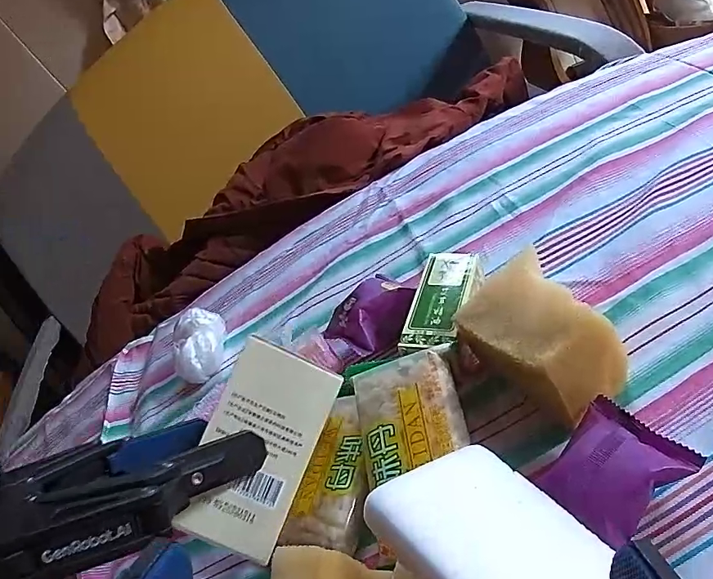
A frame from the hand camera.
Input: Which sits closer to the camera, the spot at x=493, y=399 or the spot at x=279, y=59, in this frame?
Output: The spot at x=493, y=399.
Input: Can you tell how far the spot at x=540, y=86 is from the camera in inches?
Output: 47.7 in.
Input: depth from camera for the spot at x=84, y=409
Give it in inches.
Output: 20.7 in.
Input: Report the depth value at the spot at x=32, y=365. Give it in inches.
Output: 37.2 in.
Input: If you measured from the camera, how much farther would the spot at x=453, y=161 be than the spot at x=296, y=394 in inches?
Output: 8.3 in.
